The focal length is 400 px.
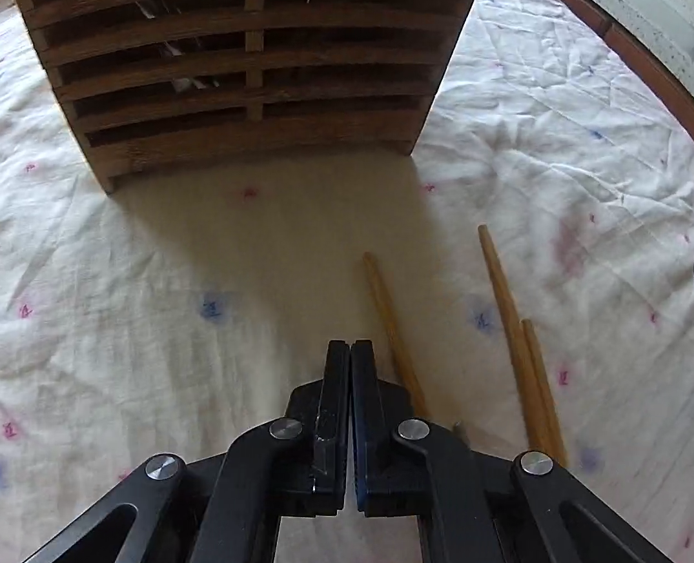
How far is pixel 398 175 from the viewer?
0.17 metres

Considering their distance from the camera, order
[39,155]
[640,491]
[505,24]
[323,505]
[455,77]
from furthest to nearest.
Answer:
[505,24] > [455,77] > [39,155] > [640,491] > [323,505]

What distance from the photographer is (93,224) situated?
13.3cm

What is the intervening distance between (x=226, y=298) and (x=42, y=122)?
0.483 feet

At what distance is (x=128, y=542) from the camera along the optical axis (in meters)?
0.05

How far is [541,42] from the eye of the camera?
0.26 meters

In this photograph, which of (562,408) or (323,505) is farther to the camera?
(562,408)

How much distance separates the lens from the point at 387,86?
0.440ft

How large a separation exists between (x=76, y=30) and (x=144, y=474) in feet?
0.39

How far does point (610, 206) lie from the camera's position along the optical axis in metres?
0.18

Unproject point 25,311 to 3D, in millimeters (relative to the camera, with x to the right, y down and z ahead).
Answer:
(-120, 14, 113)

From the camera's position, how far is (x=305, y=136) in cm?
15.0

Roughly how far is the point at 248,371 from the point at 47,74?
117mm

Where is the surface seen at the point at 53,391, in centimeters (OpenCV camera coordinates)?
(-9.9, 4.0, 10.5)

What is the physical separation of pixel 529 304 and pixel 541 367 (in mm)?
26

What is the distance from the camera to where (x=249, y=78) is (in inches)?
4.57

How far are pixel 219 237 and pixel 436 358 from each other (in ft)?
0.29

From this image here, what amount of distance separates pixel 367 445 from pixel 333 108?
118mm

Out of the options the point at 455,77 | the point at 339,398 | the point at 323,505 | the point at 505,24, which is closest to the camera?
the point at 323,505

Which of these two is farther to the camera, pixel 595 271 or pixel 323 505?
pixel 595 271

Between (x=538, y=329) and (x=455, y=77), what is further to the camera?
(x=455, y=77)

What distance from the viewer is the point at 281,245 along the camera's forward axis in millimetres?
142

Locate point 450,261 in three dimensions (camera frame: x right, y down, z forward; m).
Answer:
(0.040, -0.007, 0.150)
